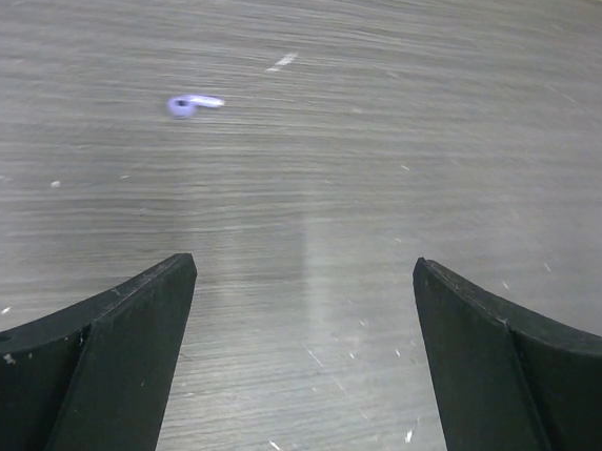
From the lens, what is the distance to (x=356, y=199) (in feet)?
0.932

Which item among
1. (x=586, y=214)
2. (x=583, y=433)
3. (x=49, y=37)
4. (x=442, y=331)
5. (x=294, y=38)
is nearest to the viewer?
(x=583, y=433)

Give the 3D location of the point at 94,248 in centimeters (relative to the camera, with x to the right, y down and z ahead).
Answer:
(-11.8, 1.3, 23.6)

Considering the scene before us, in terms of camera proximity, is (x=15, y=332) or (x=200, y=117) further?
(x=200, y=117)

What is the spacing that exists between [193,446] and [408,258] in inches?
7.18

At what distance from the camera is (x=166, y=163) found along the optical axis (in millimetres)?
251

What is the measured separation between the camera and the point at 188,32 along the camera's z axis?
0.260m

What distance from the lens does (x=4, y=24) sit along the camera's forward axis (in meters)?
0.232

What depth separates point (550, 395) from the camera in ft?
0.219

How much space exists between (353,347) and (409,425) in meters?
0.069

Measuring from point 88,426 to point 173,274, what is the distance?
0.175ft

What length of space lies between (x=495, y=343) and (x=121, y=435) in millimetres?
85

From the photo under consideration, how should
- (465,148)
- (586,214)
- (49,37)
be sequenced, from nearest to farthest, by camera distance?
(49,37) → (465,148) → (586,214)

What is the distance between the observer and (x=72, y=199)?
23.5cm

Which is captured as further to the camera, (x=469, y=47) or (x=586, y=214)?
(x=586, y=214)

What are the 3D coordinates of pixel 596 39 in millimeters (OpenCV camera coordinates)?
(268, -169, 362)

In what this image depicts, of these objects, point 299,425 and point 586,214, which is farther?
point 586,214

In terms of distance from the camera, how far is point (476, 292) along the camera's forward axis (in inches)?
4.20

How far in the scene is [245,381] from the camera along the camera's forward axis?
0.834 ft

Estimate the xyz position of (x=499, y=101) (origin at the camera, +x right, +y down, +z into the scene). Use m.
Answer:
(0.160, -0.100, 0.325)

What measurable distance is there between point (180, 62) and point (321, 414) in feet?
0.793

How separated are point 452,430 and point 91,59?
0.262 meters

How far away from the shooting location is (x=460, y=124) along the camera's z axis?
31.3cm
